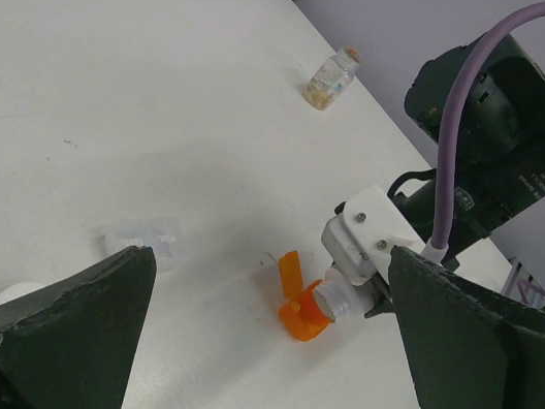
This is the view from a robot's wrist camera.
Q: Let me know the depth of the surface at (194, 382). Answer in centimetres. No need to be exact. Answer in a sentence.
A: The surface at (194, 382) lies at roughly 30 centimetres from the camera.
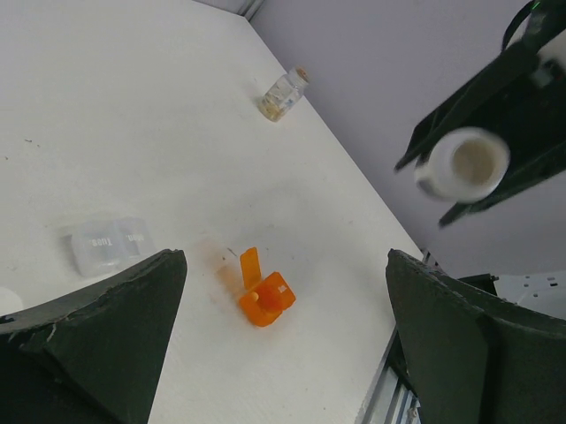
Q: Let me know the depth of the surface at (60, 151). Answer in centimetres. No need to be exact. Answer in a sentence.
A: The surface at (60, 151) lies at roughly 32 centimetres from the camera.
